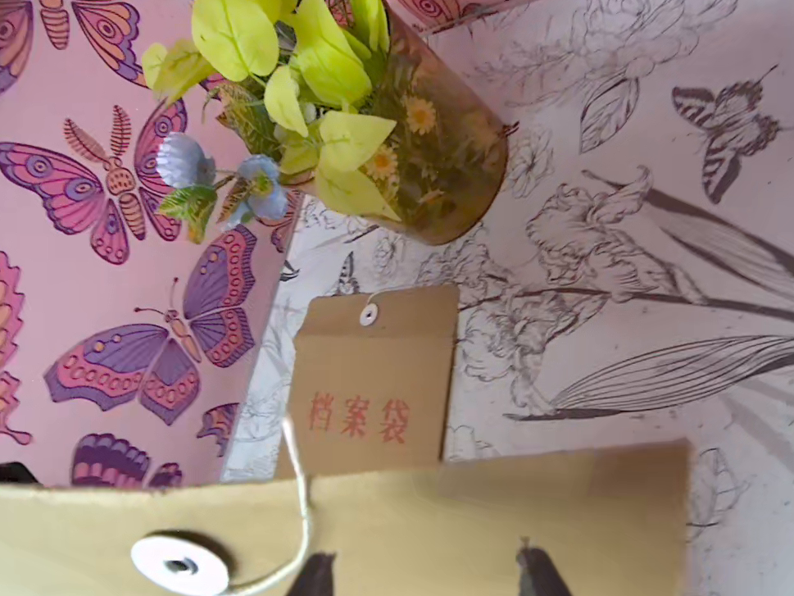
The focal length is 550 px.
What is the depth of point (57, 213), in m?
0.622
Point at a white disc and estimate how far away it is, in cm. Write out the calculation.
Pixel: (171, 561)
Opposite edges: (131, 553), (229, 577)
Size in the image = √((229 − 131)² + (577 − 553)²) = 101 px
Real size ≈ 2.6 cm
Depth = focal length × real size ÷ size in the image = 550 × 2.6 ÷ 101 = 14.2 cm
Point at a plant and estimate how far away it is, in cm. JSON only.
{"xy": [302, 21], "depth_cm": 40.1}
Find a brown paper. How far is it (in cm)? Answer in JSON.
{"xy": [368, 390], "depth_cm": 55.3}
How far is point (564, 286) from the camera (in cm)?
43.7
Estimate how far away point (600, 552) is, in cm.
11.0
